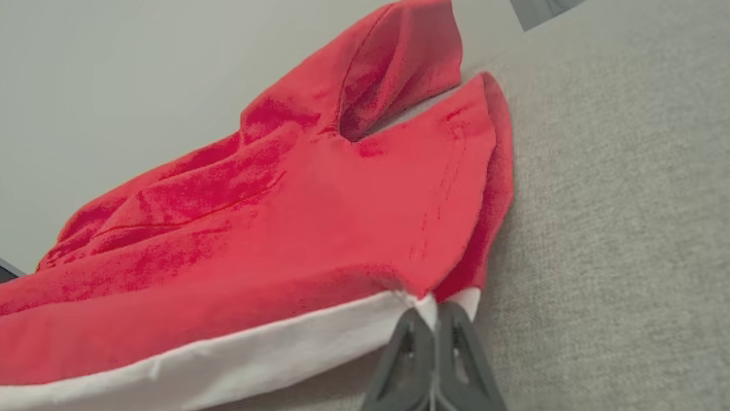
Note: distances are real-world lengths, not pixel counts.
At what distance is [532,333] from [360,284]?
0.155ft

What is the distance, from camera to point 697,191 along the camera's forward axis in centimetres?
12.1

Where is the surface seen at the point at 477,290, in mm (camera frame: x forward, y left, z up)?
(128, -29, -22)

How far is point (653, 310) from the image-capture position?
0.104 m

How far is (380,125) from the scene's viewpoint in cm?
27.4

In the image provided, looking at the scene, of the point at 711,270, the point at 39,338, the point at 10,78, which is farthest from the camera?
the point at 10,78

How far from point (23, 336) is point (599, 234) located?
0.716 feet

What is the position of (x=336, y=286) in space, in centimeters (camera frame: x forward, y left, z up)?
(14.1, 0.8, -2.3)

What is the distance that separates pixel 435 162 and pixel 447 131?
0.022 meters

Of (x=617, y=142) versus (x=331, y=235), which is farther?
(x=331, y=235)

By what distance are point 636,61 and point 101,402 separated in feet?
0.762

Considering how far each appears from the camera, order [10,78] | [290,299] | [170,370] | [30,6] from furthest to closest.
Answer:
[10,78] > [30,6] > [170,370] > [290,299]

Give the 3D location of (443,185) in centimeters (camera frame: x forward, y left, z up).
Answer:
(17.0, -2.6, 0.7)

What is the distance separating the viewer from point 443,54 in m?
0.270

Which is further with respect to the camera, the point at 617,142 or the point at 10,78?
the point at 10,78

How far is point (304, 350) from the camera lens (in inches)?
5.73

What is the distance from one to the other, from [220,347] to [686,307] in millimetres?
131

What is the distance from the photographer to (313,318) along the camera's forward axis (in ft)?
0.467

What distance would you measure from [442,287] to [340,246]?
2.09 inches

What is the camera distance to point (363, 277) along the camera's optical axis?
136 millimetres

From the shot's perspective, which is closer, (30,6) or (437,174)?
(437,174)

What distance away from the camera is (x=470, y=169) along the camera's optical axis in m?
0.169

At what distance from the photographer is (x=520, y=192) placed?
164 mm
